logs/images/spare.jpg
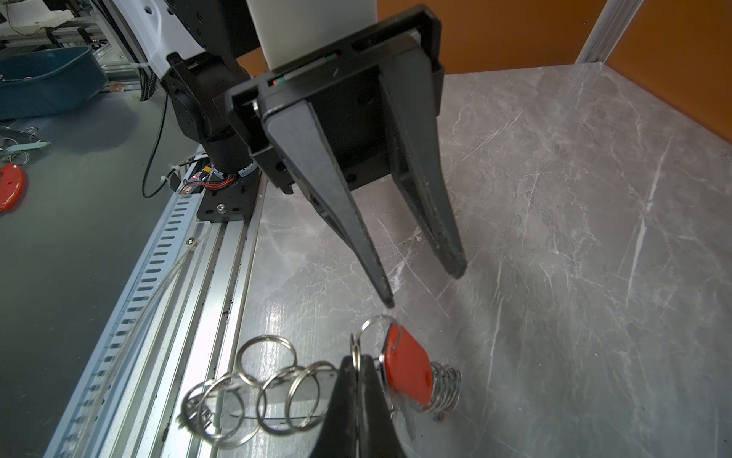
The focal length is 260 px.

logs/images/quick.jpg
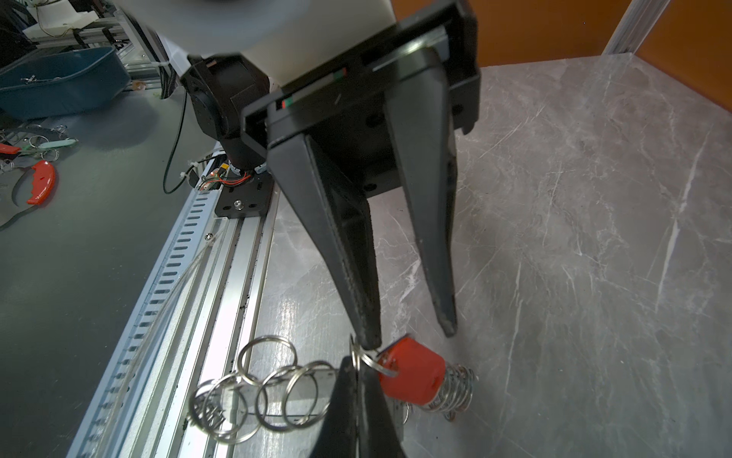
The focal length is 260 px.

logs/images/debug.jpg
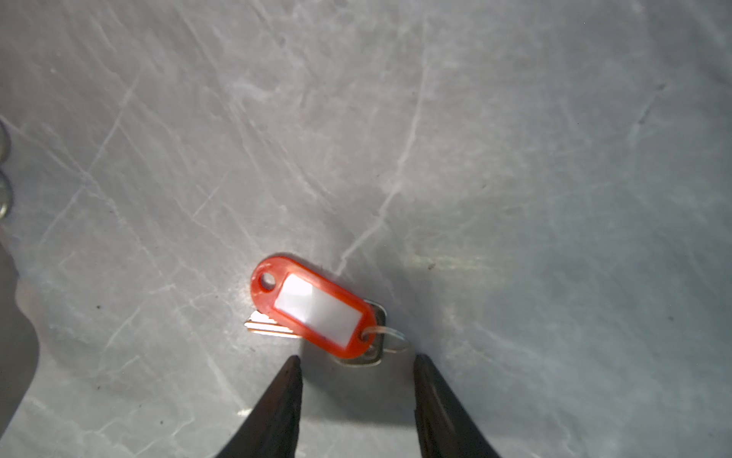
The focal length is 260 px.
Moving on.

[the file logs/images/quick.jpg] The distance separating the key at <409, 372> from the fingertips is 3 cm.
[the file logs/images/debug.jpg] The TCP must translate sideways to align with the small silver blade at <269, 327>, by 3 cm left.
